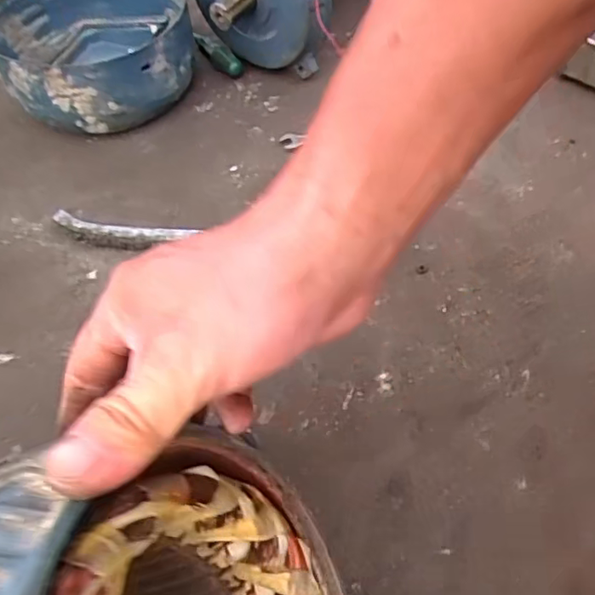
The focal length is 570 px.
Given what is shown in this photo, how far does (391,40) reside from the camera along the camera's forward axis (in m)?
0.200

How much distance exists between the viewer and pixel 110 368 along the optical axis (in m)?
0.226

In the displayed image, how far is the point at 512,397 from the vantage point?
1.492 feet

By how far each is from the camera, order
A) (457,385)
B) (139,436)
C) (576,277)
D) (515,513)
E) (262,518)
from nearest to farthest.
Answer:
(139,436) < (262,518) < (515,513) < (457,385) < (576,277)

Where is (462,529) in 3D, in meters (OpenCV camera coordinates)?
(0.119, 0.167, 0.396)

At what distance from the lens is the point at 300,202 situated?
189 mm

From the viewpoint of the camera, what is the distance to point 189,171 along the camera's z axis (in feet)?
2.046

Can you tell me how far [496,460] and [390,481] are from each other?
0.275 ft

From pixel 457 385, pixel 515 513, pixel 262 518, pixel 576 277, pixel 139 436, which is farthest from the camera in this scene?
pixel 576 277

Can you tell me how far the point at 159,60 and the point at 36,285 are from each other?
0.863ft

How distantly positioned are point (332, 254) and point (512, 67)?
98 mm

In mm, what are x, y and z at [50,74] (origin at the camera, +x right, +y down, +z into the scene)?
(-239, -217, 572)

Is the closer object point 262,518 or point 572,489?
point 262,518

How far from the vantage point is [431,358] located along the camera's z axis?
485 mm

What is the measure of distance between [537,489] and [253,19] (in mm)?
574

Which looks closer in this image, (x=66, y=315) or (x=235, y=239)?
(x=235, y=239)

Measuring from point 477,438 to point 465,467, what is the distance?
27 millimetres

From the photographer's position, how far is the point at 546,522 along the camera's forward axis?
1.295ft

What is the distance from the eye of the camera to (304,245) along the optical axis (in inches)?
7.36

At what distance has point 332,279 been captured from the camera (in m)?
0.193

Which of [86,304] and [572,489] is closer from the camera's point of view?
[572,489]

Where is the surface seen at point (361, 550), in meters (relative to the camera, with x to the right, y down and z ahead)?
(0.046, 0.180, 0.396)

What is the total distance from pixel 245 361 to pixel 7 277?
17.54 inches
